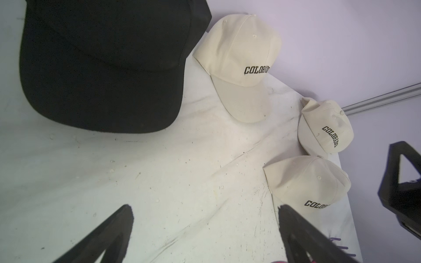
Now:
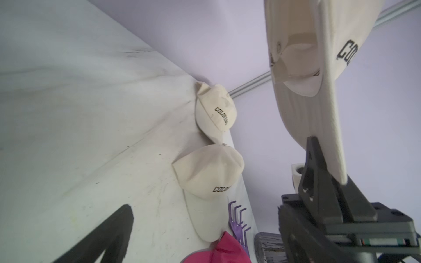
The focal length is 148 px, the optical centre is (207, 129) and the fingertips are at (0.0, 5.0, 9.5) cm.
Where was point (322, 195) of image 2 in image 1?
out of view
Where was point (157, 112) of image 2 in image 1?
[265, 127]
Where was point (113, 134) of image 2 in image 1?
[236, 141]
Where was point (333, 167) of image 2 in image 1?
out of view
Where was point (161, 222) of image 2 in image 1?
[261, 221]
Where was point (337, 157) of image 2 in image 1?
out of view
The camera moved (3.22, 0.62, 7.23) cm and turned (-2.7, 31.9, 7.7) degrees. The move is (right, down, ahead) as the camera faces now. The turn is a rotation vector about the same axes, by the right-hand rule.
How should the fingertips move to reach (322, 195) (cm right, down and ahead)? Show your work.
Same point in image 1: out of view, so can't triangulate
Estimated depth ~ 14.8 cm
Right of the camera ~ 11.6 cm
Down from the camera ~ 6.2 cm
From the fingertips = (right, down, depth) - fingertips = (11.6, 6.2, 14.8) - (0.0, 5.0, 9.5) = (11.6, 1.2, 5.3) cm
Would the fingertips close on that exact spot? no
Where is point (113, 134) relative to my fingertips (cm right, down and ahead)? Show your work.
Same point in image 1: (236, 141)
Lens distortion: small
Corrected for the turn = (236, 141) rotated by (2.7, -31.9, -7.7) degrees = (152, 136)
Shift in x = 152 - 113 = 39 px
Pixels from centre = 152 - 207 = -55 px
Depth = (focal length * move right - pixels from centre * move ahead) / shift = (148 * 3.22 - (-55) * 7.23) / 39 = (476.56 - (-397.65)) / 39 = 874.21 / 39 = 22.4 cm
Right of the camera ~ -14.3 cm
Down from the camera ~ 0.6 cm
From the fingertips = (right, down, depth) - fingertips = (-14.3, 0.6, 22.4) - (0.0, 5.0, 9.5) = (-14.3, -4.4, 12.9) cm
Would the fingertips close on that exact spot? no
